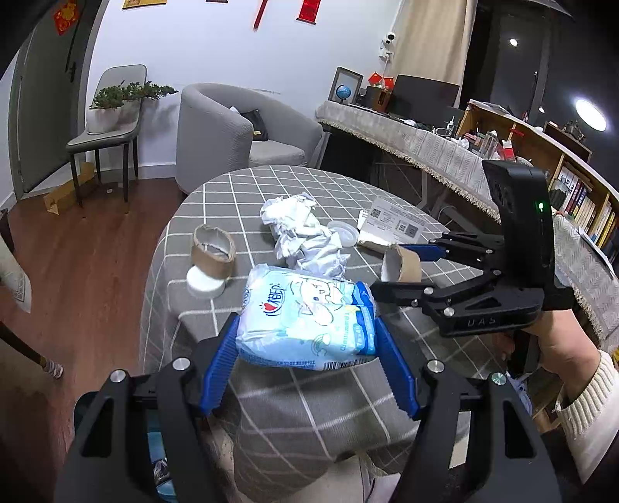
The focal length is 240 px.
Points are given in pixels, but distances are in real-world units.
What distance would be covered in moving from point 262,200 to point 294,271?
0.657ft

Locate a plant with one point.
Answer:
(111, 97)

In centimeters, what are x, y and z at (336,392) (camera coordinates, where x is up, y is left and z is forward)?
(-8.6, -1.9, 13.2)

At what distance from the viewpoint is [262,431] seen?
4.82 inches

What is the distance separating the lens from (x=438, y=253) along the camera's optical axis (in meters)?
0.21

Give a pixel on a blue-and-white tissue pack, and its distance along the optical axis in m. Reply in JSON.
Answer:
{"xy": [310, 321], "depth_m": 0.107}

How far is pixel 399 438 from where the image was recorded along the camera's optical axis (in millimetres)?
111

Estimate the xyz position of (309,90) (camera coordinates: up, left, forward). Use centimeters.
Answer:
(120.0, -1.3, 142.3)

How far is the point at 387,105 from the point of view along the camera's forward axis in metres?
1.53

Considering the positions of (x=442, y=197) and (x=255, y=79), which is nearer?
(x=442, y=197)

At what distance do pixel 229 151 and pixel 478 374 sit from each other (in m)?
0.95

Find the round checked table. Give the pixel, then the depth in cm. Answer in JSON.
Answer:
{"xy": [271, 186], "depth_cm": 35.1}

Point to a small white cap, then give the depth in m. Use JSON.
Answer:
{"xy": [205, 284], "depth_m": 0.162}

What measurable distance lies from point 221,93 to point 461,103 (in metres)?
1.46

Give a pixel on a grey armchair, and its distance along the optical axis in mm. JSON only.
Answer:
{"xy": [240, 136], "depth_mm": 773}

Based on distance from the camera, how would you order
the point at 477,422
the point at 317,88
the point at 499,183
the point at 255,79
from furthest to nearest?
the point at 317,88 > the point at 255,79 > the point at 499,183 > the point at 477,422

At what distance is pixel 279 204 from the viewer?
0.23 metres

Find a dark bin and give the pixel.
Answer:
[155,457]

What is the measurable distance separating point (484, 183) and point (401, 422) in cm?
91.1

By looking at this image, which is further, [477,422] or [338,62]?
[338,62]

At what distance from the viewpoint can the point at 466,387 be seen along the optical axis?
0.06 m

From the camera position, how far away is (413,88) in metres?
1.27

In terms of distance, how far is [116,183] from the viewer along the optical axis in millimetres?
1182
